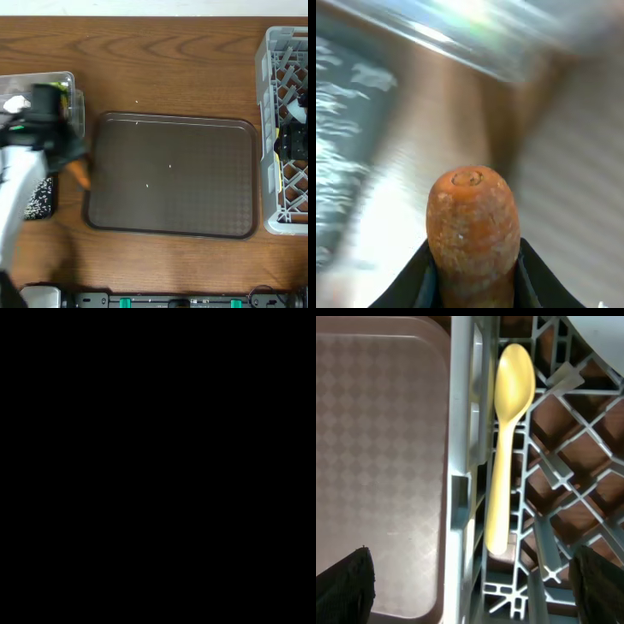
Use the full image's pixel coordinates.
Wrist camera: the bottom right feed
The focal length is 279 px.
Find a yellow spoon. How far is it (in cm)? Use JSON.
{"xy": [503, 444], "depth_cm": 20.8}
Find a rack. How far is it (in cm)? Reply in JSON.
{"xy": [461, 401], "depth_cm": 13.5}
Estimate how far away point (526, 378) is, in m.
0.19
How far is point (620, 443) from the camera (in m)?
0.22
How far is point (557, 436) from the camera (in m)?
0.23
